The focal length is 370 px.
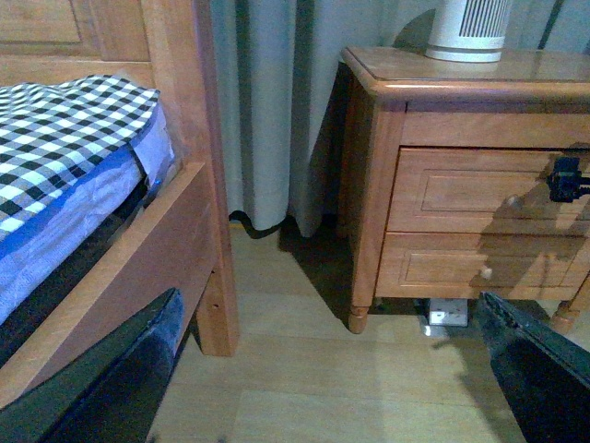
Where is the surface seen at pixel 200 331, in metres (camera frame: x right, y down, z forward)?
(-0.170, 0.190, 0.665)

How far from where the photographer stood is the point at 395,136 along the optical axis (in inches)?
20.01

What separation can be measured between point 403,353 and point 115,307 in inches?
22.83

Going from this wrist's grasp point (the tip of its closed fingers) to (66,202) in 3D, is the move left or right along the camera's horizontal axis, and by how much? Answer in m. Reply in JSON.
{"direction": "left", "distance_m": 0.179}

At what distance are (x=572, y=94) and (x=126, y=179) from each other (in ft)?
1.762

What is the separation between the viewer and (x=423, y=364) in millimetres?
688

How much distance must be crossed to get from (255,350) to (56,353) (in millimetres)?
529

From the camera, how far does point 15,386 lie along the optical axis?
0.197 m

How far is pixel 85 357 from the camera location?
7.2 cm

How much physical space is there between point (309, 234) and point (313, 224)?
3.2cm

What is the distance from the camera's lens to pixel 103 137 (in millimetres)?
310

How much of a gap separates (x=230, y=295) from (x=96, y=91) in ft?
1.238

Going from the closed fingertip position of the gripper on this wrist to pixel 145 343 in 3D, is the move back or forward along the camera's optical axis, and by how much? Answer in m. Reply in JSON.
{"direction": "back", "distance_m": 0.021}

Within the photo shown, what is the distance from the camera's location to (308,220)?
39.25 inches

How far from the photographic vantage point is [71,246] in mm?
275

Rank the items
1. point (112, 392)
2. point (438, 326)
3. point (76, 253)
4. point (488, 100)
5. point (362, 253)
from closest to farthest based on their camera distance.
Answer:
point (112, 392)
point (76, 253)
point (488, 100)
point (362, 253)
point (438, 326)

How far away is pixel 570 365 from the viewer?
72mm

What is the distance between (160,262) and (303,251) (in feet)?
2.152

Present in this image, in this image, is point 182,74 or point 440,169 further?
point 440,169

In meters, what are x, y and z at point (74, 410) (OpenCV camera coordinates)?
(-0.037, 0.031, 0.061)

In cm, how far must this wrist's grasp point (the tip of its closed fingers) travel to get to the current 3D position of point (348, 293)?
76.8

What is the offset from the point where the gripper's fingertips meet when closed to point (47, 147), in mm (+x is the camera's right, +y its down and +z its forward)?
(-192, -80, 169)

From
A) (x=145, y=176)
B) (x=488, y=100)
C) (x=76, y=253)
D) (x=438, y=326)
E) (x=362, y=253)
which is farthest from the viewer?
(x=438, y=326)

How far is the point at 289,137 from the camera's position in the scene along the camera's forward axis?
0.912 metres

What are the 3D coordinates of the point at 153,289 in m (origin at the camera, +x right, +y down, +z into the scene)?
(-0.132, 0.058, 0.343)

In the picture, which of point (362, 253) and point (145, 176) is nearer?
point (145, 176)
